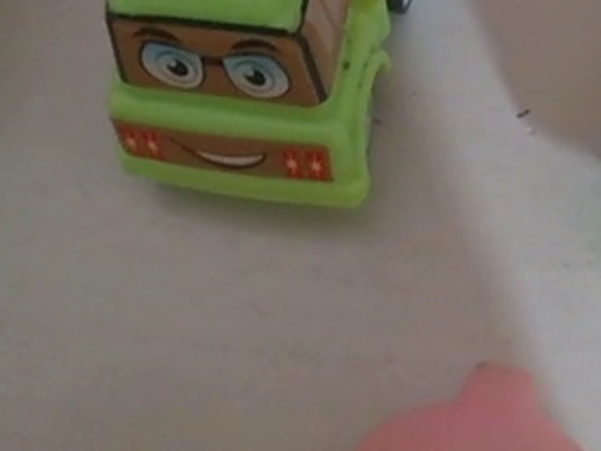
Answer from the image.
Point (462, 61) is at a depth of 11cm.
The camera sees point (245, 76) at a depth of 9cm.
The estimated depth of point (299, 235) from the camera is 11cm.
From where the picture was taken, point (265, 449) is about 10cm away.
Measured in 3D, the distance from point (265, 449) to point (250, 361) is 1cm.
